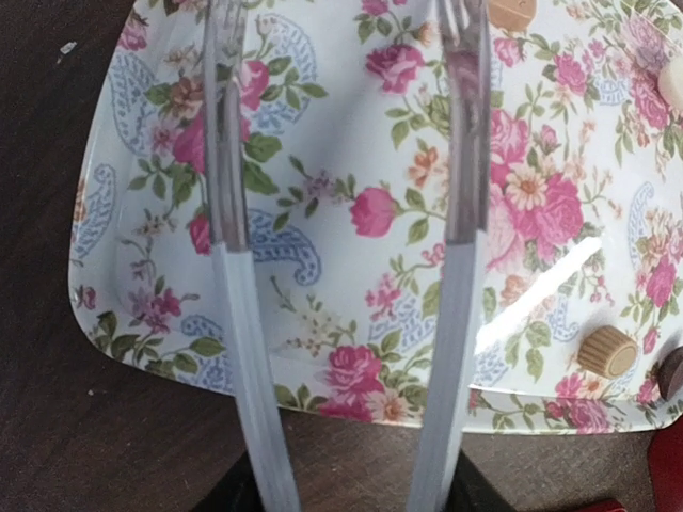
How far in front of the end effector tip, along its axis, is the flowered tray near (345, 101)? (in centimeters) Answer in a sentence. Projected onto the approach axis, the distance from the fingertips to the flowered tray near (345, 101) comes to 5.5 cm.
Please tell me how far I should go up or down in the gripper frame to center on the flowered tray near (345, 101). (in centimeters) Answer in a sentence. The gripper's vertical error to the flowered tray near (345, 101), expressed in its own frame, is 9.0 cm up.
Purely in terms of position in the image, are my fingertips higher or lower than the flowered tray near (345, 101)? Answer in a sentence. The fingertips are lower in the image.
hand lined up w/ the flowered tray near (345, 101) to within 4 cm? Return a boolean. false
